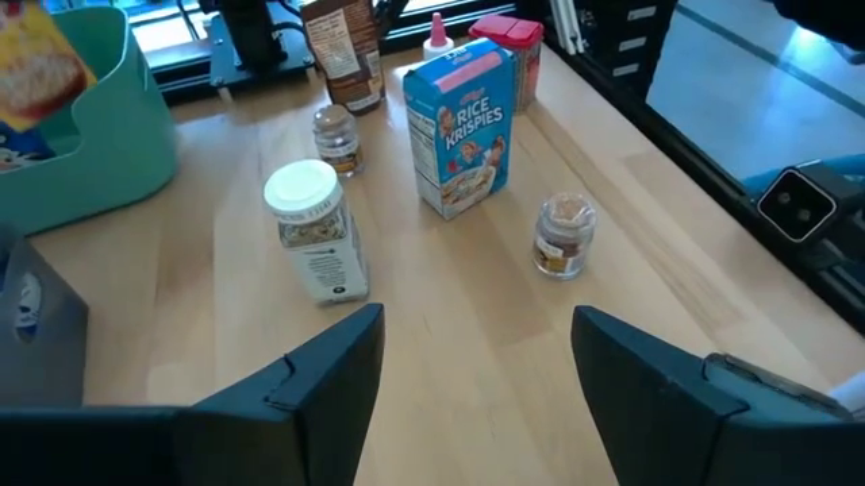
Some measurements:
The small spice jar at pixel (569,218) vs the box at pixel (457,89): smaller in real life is the small spice jar.
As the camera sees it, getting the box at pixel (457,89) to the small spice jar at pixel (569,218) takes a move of 3.0 inches to the right, 3.4 inches down and 0.1 inches forward.
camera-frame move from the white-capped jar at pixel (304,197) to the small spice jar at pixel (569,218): 6.6 inches to the right, 0.3 inches down and 1.8 inches forward
